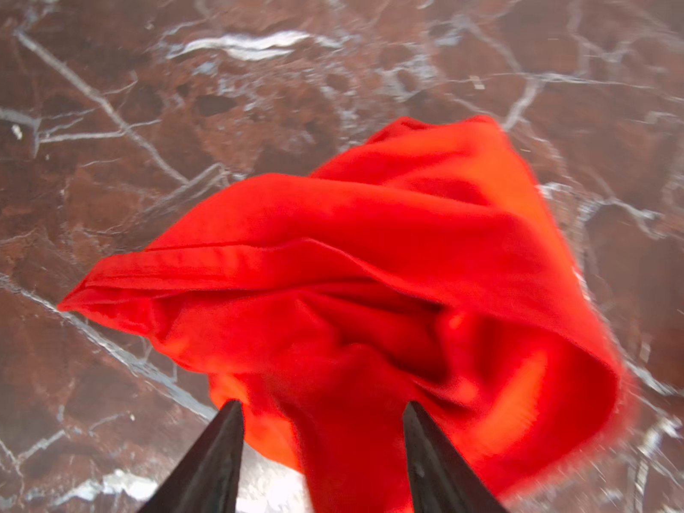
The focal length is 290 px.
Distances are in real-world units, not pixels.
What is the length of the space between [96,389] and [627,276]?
0.391 meters

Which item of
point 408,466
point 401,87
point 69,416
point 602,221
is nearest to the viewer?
point 408,466

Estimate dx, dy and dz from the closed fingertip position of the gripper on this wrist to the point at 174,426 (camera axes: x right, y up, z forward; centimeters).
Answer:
(-9.8, -4.7, 7.7)

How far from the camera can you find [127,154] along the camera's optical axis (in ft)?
0.595

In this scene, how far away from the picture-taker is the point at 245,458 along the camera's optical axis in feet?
0.581

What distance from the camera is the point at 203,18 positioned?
20.0cm

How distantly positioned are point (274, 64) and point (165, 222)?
0.130 meters

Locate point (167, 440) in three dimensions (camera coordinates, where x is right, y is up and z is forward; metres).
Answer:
(-0.107, -0.105, 0.170)

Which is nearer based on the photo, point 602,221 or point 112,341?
point 112,341

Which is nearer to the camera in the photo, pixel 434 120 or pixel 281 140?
pixel 281 140

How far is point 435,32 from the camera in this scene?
0.234 metres

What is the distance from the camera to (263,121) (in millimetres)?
201

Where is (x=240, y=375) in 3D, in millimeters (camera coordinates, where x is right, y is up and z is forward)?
(-54, -58, 148)

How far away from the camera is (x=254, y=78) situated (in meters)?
0.202

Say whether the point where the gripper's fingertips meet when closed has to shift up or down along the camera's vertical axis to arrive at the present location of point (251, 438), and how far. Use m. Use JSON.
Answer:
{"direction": "down", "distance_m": 0.043}

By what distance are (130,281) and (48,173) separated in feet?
0.347

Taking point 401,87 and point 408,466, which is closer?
point 408,466

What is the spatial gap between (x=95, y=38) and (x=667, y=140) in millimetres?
461

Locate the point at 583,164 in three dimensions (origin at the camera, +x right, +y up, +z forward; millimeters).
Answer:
(199, 71, 248)

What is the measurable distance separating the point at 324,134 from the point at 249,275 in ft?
0.387

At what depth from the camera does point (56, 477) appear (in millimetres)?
157

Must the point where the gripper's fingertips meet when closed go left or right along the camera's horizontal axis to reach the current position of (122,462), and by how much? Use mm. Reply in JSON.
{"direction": "left", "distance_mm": 125}

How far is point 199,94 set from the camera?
194 millimetres

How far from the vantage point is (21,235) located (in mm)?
165

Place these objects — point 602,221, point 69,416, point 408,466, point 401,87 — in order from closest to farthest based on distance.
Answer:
point 408,466 → point 69,416 → point 401,87 → point 602,221

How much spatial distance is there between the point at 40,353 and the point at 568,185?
0.387m

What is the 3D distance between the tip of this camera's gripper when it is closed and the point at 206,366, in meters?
0.081
